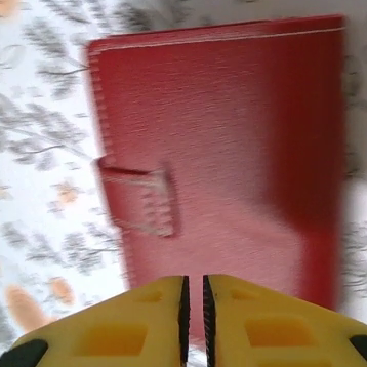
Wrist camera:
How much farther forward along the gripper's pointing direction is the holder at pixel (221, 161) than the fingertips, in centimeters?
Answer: 2.7
